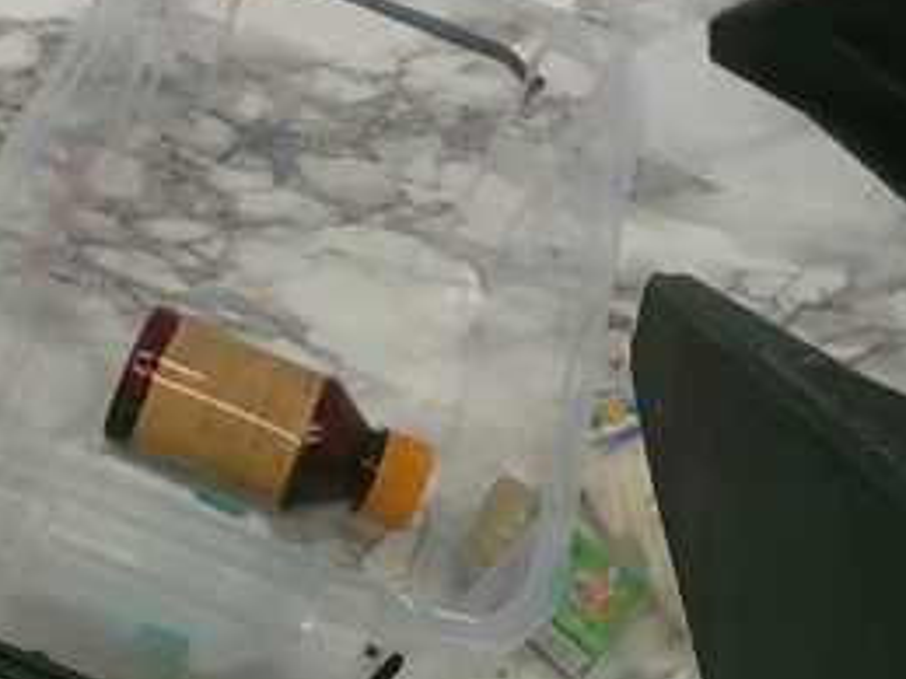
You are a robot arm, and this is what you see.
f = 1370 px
- Actual length of the brown bottle at column 278, row 432, please. Give it in cm.
- 9.8 centimeters
- Tell me how wide the brown bottle at column 278, row 432 is. Give it in cm.
- 4.2 centimeters
- What's the distance between the orange cap at column 393, row 502 and the brown bottle at column 278, row 432 (cm)?
- 4.2 centimeters
- Estimate depth: the brown bottle at column 278, row 432. Give it in cm.
- 40.9 centimeters
- Can you tell how far the orange cap at column 393, row 502 is from the camera (cm)?
- 41.4 centimeters
